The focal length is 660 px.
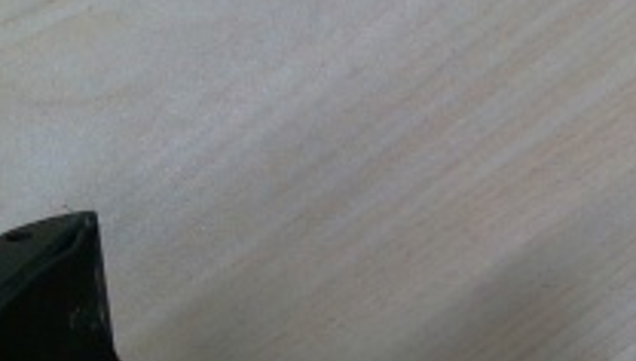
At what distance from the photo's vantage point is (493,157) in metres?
0.129

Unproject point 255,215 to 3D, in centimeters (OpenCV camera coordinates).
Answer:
(-1.2, 0.7, 12.8)

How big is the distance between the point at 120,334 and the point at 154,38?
0.191 feet

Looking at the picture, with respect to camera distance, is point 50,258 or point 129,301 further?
point 129,301

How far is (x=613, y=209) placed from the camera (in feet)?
0.413

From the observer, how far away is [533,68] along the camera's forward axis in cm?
13.3

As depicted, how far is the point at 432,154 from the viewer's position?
0.129 metres

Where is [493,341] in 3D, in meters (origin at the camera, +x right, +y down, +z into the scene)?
(0.033, 0.030, 0.121)

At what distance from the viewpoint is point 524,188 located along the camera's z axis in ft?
0.418

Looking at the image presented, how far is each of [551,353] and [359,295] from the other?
0.125 feet

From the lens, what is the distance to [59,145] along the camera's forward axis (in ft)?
0.434

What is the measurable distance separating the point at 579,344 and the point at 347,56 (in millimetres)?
72

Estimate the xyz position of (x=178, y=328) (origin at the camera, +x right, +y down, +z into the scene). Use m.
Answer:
(-0.026, 0.028, 0.123)

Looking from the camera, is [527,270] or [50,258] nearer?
[50,258]

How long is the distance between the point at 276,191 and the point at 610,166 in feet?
0.216

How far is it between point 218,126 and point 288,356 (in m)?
0.046

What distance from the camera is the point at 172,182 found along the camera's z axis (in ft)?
0.426

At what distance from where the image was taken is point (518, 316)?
0.399 feet

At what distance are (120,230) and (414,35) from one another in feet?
0.227

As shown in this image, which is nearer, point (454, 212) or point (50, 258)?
point (50, 258)

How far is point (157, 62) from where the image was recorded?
13.6 cm
